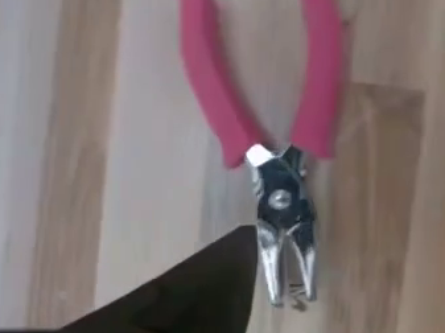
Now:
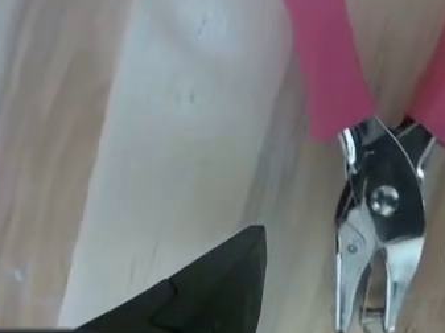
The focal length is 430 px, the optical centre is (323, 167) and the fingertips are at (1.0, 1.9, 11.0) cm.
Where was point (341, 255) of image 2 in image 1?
[263, 247]
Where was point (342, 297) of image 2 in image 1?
[271, 278]
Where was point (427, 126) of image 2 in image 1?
[297, 145]
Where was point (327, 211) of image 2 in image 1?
[254, 217]
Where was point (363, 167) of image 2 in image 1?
[260, 178]
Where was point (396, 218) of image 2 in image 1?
[292, 212]
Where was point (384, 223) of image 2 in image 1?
[282, 212]
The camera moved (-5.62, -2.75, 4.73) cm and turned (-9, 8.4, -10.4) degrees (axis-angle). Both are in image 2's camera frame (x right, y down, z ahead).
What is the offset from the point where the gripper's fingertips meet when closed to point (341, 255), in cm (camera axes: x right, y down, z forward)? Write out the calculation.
Match in image 1: (263, 247)
Lens distortion: small
Corrected for the turn = (263, 247) rotated by (9, -8.4, 10.4) degrees = (191, 162)
Disparity in x = 191 - 341 = -150 px
Pixels from centre = 191 - 323 = -132 px
Depth = (focal length · move right - pixels from centre · move ahead) / disparity = (430 · (-5.62) - (-132) · 4.73) / (-150) = (-2416.6 - (-624.36)) / (-150) = -1792.24 / (-150) = 11.9 cm
Right of the camera = (x - centre x) · depth / focal length = (341 - 323) · 11.9 / 430 = 0.5 cm
Down from the camera = (y - centre y) · depth / focal length = (255 - 167) · 11.9 / 430 = 2.4 cm
Offset = (right, down, depth) - fingertips = (0.5, 2.4, 11.9) - (1.0, 1.9, 11.0) = (-0.5, 0.5, 0.9) cm
Would the fingertips close on that exact spot? maybe
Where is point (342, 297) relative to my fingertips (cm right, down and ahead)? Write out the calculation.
Match in image 1: (271, 278)
Lens distortion: small
Corrected for the turn = (271, 278) rotated by (9, -8.4, 10.4) degrees = (194, 194)
Disparity in x = 194 - 342 = -148 px
Pixels from centre = 194 - 323 = -129 px
Depth = (focal length · move right - pixels from centre · move ahead) / disparity = (430 · (-5.62) - (-129) · 4.73) / (-148) = (-2416.6 - (-610.17)) / (-148) = -1806.43 / (-148) = 12.2 cm
Right of the camera = (x - centre x) · depth / focal length = (342 - 323) · 12.2 / 430 = 0.5 cm
Down from the camera = (y - centre y) · depth / focal length = (297 - 167) · 12.2 / 430 = 3.7 cm
Offset = (right, down, depth) - fingertips = (0.5, 3.7, 12.2) - (1.0, 1.9, 11.0) = (-0.5, 1.8, 1.2) cm
Would the fingertips close on that exact spot? no
